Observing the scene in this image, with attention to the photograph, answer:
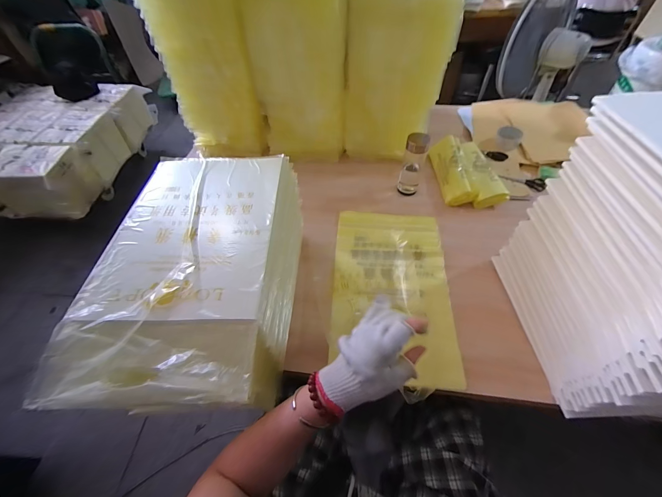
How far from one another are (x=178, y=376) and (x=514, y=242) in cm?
75.0

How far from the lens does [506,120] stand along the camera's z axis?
1.160 meters

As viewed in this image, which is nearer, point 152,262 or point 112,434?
point 152,262

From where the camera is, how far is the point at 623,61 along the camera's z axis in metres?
1.019

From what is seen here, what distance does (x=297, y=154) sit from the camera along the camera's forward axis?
1.056 m

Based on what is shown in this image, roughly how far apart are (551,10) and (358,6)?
969mm

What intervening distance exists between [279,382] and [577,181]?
0.681 metres

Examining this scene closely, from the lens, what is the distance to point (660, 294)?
1.195 ft

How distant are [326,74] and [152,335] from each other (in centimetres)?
84.1

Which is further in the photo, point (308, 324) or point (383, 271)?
point (383, 271)

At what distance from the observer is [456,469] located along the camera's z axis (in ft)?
1.728

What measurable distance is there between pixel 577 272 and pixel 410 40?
731mm

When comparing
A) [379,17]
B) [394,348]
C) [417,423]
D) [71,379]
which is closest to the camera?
[394,348]

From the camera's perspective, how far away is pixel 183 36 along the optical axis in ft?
2.613

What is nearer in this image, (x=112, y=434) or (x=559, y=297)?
(x=559, y=297)

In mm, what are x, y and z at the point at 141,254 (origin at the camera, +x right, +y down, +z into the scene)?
(-312, 10, 466)

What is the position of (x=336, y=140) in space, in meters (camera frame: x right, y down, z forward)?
(0.019, -0.390, 1.023)

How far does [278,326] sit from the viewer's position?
1.858 feet

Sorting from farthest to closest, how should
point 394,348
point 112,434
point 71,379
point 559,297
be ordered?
point 112,434
point 559,297
point 71,379
point 394,348

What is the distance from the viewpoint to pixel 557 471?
1.136 metres

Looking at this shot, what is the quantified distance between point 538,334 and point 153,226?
2.619ft

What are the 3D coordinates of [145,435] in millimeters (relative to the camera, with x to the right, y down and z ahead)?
(-785, 790, 1200)

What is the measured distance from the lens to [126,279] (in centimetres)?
44.7
